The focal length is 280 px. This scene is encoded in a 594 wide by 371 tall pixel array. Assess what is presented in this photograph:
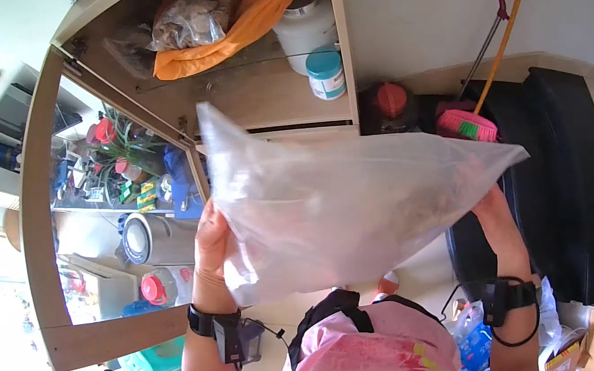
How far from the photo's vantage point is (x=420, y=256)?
1.391 metres

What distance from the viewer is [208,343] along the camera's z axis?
1.058 feet

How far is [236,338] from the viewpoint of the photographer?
293mm

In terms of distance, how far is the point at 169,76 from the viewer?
529mm

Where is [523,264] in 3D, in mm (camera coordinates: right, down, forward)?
(337, 122, 294)

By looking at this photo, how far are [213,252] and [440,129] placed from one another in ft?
4.399

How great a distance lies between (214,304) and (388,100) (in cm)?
107.4

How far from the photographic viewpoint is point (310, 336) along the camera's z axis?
49.7 centimetres

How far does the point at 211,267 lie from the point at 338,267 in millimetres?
172

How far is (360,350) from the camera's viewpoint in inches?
13.34

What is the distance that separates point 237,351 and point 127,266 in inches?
84.51

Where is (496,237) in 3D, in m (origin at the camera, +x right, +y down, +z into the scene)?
(0.303, 0.082, 0.334)

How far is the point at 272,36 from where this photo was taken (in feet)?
2.826

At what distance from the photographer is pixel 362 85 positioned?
117.2 cm

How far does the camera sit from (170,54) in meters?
0.503

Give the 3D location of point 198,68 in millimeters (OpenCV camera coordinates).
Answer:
(-218, -250, 525)
